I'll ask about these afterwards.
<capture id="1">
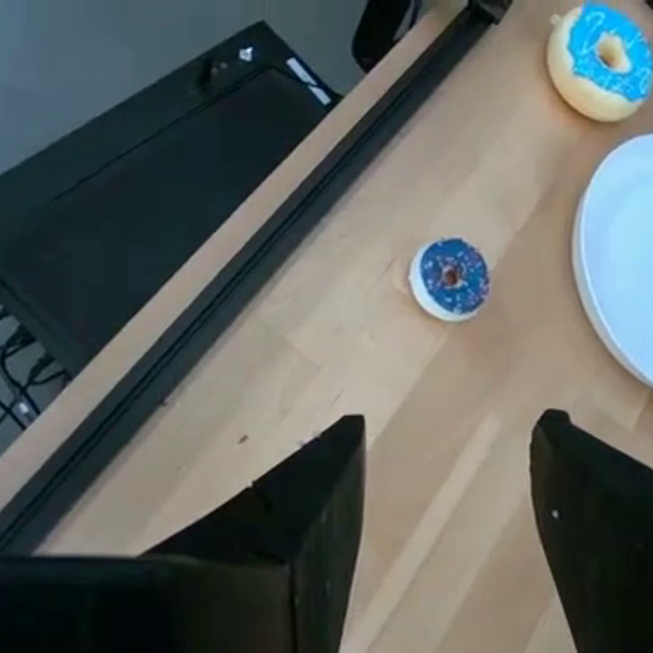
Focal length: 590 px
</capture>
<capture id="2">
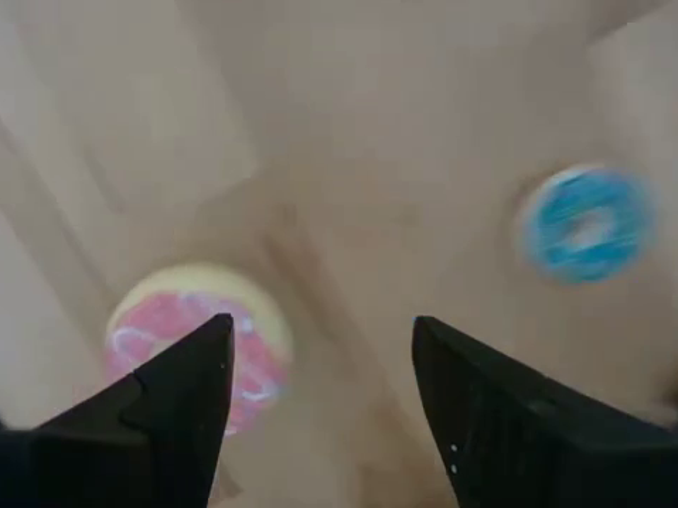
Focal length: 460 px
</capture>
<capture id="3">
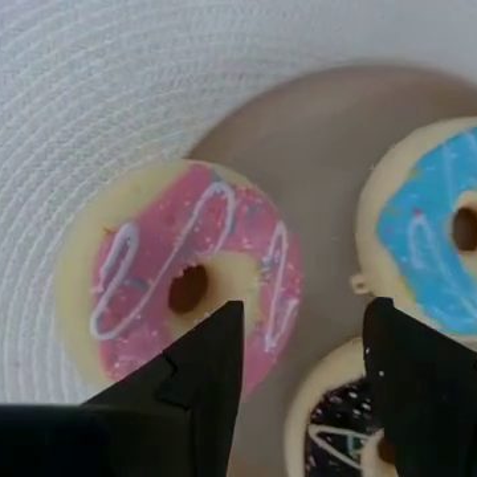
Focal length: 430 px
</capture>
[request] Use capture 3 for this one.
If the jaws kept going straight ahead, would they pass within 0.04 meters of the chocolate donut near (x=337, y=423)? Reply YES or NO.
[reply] NO
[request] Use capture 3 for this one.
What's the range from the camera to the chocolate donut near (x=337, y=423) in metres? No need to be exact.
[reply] Estimated at 0.15 meters.
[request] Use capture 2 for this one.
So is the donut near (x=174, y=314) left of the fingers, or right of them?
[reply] I'd say left.
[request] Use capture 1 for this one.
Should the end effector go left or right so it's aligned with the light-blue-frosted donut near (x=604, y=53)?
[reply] Right, no doubt.
